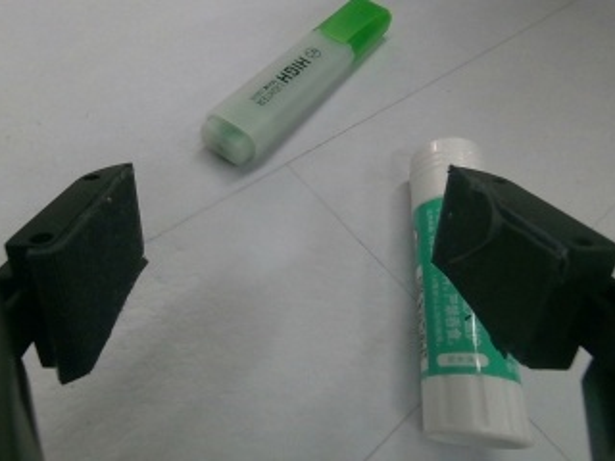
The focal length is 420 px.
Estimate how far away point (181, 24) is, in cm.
20.3
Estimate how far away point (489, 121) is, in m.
0.189
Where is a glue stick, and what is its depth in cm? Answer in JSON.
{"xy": [454, 317], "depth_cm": 11.5}
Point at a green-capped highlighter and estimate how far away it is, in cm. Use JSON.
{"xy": [293, 81], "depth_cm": 16.9}
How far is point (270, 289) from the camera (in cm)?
13.8
